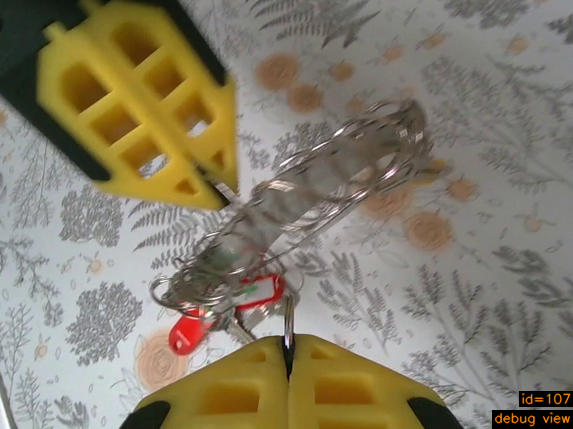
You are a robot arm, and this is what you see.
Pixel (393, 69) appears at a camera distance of 31.3 centimeters.
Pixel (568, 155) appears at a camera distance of 25.9 centimeters.
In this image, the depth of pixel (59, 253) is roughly 31.4 centimeters.
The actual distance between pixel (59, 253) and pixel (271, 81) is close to 23.1 centimeters.
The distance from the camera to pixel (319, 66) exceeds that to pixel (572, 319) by 10.4 centimeters.
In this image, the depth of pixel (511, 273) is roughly 24.0 centimeters.
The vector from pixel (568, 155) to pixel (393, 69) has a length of 14.1 centimeters.
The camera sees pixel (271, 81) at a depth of 33.3 centimeters.
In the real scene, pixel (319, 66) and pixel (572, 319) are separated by 25.8 centimeters, point to point.
